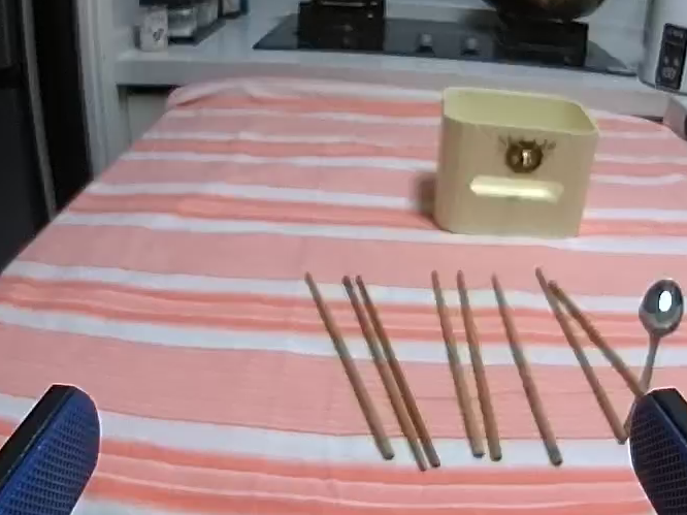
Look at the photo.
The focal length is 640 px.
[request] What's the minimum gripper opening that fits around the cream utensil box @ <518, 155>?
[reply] 15.8cm
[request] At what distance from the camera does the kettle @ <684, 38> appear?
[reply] 101.7cm
